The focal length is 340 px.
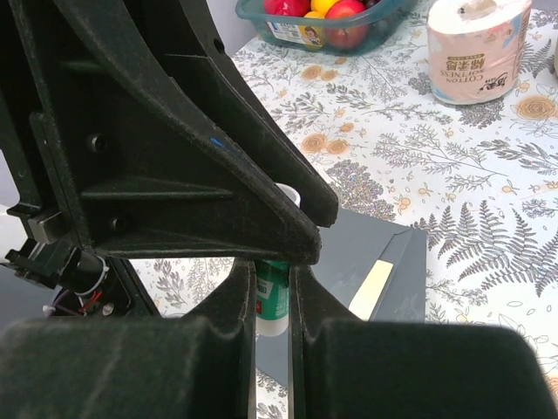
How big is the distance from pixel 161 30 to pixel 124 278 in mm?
479

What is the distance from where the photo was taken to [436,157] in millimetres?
437

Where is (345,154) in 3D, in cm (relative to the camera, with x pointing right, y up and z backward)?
(9.6, 8.6, -49.7)

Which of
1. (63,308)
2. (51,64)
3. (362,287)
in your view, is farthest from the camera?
(63,308)

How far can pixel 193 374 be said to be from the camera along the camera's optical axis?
32 mm

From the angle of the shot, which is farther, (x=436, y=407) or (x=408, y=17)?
(x=408, y=17)

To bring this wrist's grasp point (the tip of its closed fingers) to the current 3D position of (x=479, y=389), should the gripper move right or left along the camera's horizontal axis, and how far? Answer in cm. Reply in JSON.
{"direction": "right", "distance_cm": 1.9}

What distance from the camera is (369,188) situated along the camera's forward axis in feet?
1.478

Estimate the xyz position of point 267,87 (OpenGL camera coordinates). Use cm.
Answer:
(-2.3, 24.3, -66.2)

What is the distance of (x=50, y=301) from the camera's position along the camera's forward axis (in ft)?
1.883

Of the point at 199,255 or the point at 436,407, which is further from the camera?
the point at 199,255

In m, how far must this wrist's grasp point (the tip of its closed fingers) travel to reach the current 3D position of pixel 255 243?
0.032

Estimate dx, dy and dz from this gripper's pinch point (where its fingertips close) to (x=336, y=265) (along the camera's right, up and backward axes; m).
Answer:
(0.069, -0.043, -0.259)

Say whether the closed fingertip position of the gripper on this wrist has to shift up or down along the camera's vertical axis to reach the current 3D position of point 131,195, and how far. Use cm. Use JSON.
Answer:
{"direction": "up", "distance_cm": 2.5}

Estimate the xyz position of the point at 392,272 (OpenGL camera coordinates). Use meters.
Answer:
(0.125, -0.065, -0.377)

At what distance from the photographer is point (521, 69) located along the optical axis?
459mm

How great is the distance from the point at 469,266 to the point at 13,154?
0.381 metres

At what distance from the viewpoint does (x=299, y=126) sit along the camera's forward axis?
22.36 inches

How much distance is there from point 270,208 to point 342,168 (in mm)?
391

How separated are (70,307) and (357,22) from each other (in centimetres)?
63.9

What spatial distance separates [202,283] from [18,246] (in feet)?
0.753

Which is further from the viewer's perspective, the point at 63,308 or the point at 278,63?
the point at 278,63

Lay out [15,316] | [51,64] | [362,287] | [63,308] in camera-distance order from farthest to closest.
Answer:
[15,316], [63,308], [362,287], [51,64]

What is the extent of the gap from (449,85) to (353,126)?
0.454 ft

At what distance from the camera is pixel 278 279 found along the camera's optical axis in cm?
12.5

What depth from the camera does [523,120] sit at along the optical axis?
0.417 m

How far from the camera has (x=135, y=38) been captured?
0.315 feet
